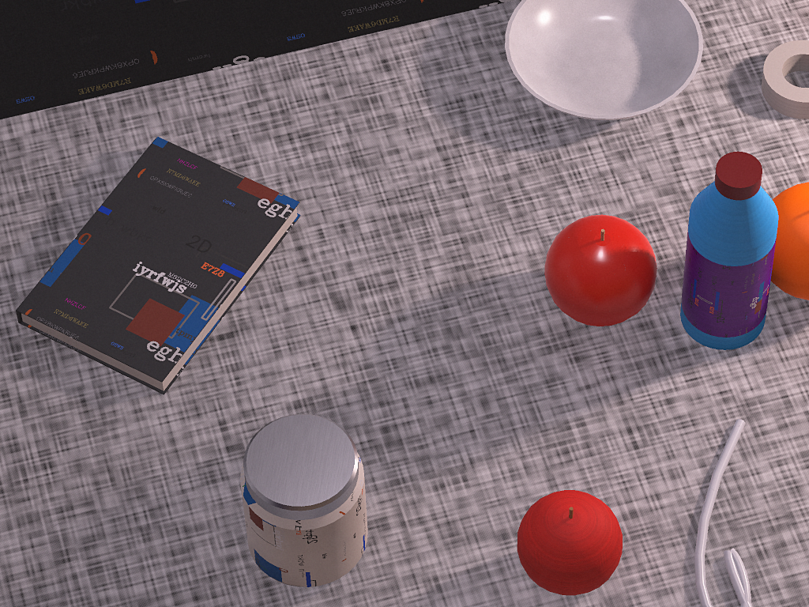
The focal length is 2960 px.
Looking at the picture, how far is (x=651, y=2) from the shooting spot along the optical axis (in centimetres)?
218.5

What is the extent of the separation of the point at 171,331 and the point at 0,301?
5.09 inches

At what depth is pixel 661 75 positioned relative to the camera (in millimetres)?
2161

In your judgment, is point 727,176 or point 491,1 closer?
point 727,176

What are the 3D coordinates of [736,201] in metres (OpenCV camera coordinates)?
(0.215, -0.066, 1.917)

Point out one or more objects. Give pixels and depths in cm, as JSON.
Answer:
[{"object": "book", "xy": [159, 264], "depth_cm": 205.9}, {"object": "jar", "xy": [304, 500], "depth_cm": 184.8}]

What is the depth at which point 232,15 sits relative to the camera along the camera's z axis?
3376 mm

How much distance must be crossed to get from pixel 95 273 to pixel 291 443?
0.256 meters

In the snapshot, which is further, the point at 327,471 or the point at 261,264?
the point at 261,264

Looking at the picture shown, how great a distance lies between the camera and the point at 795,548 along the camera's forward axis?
1.932 metres

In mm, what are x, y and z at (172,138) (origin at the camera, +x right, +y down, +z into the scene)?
(-168, -119, 2145)

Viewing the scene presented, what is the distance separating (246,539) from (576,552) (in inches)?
8.90

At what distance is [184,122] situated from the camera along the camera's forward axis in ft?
7.065

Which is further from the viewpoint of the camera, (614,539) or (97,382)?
(97,382)

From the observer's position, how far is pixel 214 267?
6.745 feet

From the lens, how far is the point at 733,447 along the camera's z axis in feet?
6.473

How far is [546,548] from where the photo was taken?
1.873 metres

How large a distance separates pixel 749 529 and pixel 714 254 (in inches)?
7.16
